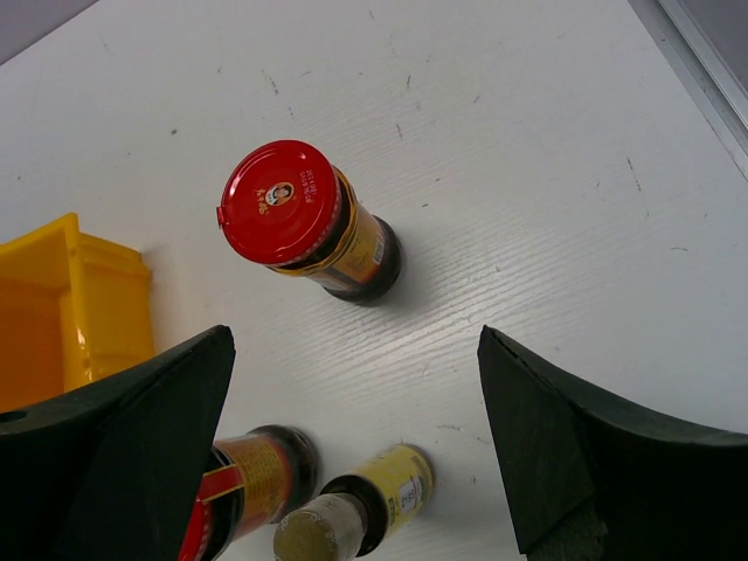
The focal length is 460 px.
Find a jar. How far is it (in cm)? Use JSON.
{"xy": [305, 223], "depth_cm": 21.9}
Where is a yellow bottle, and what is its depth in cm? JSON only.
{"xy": [357, 508], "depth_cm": 20.2}
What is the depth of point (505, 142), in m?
0.337
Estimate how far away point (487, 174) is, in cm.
33.6
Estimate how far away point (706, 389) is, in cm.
26.8
